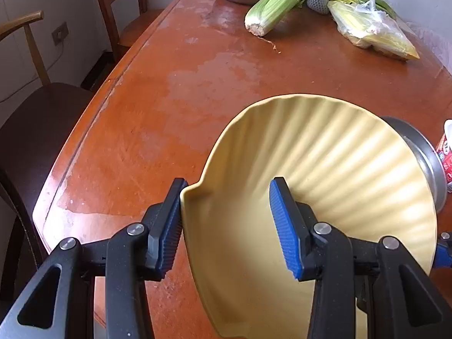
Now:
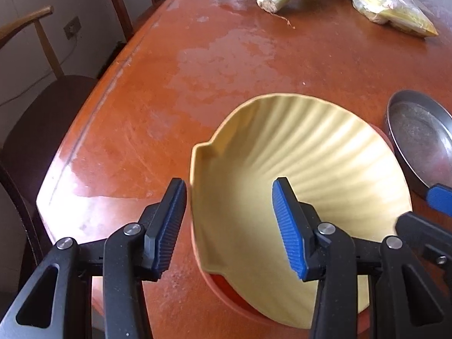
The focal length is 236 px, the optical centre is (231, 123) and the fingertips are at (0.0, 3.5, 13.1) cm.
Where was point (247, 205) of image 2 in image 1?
[244, 230]
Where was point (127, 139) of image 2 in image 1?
[120, 160]
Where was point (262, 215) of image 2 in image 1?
[260, 238]
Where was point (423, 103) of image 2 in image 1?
[400, 128]
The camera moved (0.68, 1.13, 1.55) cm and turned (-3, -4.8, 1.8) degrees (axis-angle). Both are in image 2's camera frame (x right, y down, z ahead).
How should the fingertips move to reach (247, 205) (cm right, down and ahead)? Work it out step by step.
Same point in image 1: (244, 230)
Lens distortion: too large to triangulate
Estimated depth ≈ 13.9 cm
Right of the camera ≈ 1.0 cm
Down from the camera ≈ 5.1 cm
From the fingertips = (right, down, depth) − fingertips = (1.0, 5.1, 13.9) − (0.0, 3.5, 13.1) = (1.0, 1.6, 0.8) cm
Between the fingers? maybe
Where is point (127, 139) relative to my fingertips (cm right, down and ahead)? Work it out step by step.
Same point in image 1: (120, 160)
Lens distortion: too large to triangulate
Estimated depth ≈ 18.6 cm
Right of the camera ≈ -8.8 cm
Down from the camera ≈ 1.4 cm
From the fingertips = (right, down, depth) − fingertips = (-8.8, 1.4, 18.6) − (0.0, 3.5, 13.1) = (-8.8, -2.1, 5.5) cm
Between the fingers? no
